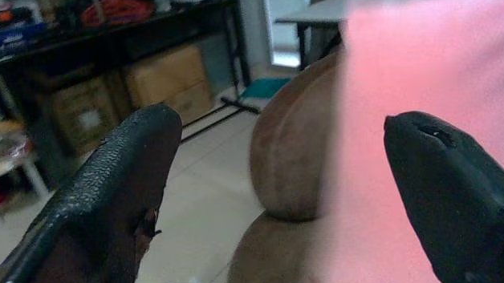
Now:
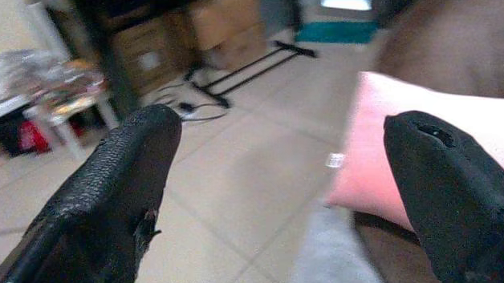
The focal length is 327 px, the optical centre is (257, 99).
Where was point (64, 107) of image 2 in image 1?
out of view
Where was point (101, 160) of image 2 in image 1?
on the gripper
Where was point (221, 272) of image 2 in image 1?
out of view
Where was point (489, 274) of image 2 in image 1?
on the gripper
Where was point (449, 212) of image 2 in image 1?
on the gripper
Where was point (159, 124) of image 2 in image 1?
on the gripper
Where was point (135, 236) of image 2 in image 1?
on the gripper
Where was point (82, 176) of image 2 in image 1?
on the gripper
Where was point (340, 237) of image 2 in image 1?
out of view
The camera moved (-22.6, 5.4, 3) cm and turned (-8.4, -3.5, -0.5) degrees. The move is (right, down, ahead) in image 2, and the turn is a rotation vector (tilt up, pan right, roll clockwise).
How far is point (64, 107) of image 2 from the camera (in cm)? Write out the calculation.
Match in image 1: out of view, so can't triangulate
Depth ≈ 138.9 cm
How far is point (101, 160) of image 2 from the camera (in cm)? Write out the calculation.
Match in image 1: it moves with the camera, so can't triangulate
Depth ≈ 6.7 cm
